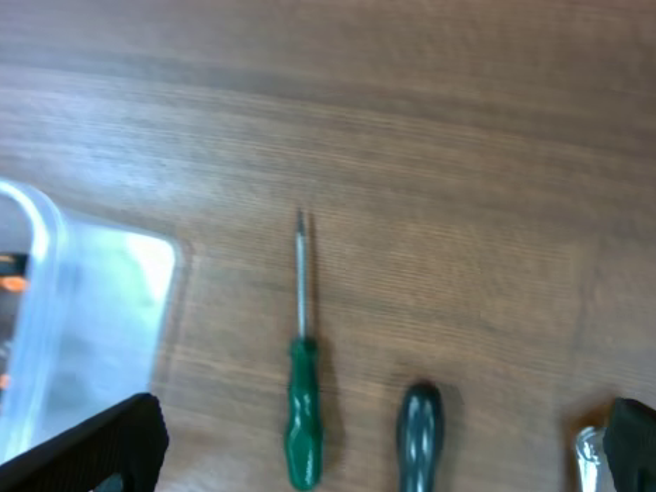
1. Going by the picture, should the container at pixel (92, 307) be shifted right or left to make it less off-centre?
right
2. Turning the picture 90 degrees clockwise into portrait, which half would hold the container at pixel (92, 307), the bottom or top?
top
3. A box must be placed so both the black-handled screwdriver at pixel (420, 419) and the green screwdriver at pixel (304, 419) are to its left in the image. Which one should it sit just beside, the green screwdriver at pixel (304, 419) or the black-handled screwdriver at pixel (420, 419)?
the black-handled screwdriver
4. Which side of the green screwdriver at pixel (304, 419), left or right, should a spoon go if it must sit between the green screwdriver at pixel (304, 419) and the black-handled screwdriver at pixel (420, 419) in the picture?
right
